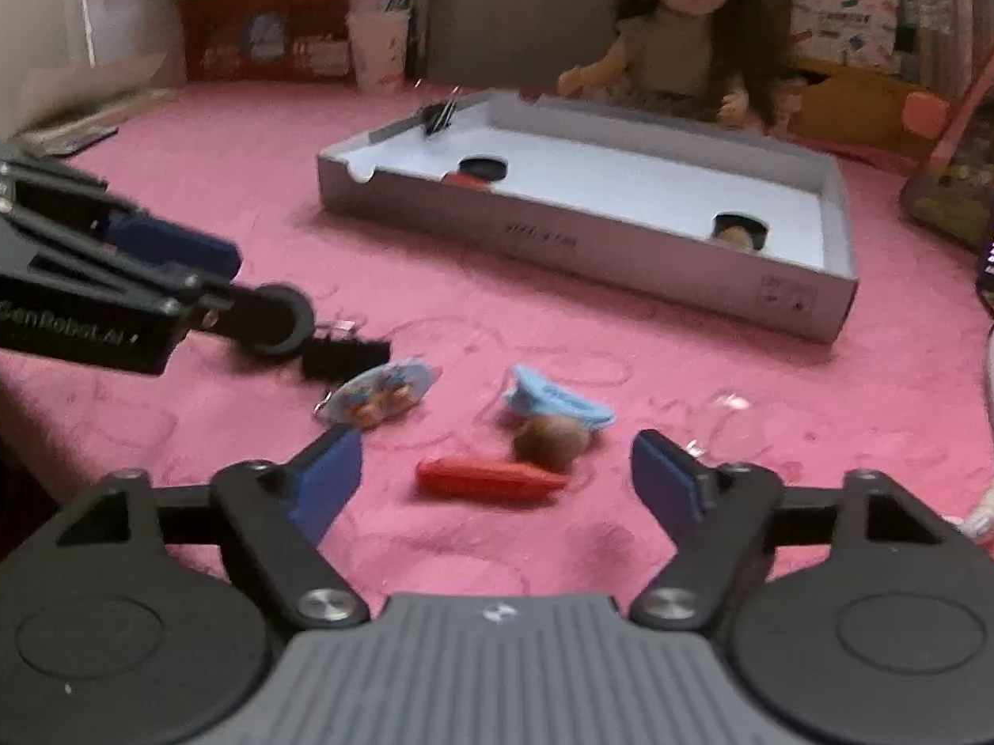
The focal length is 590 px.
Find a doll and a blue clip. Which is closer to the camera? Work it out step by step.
Doll: at (699, 48), depth ~ 49.9 cm
Blue clip: at (532, 398), depth ~ 19.7 cm
Depths: 19.7 < 49.9
Closer to the camera: blue clip
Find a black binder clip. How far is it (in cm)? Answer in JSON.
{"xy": [334, 355], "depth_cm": 21.4}
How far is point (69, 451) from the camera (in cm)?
17.6
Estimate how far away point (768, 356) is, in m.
0.239
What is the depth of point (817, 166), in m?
0.408
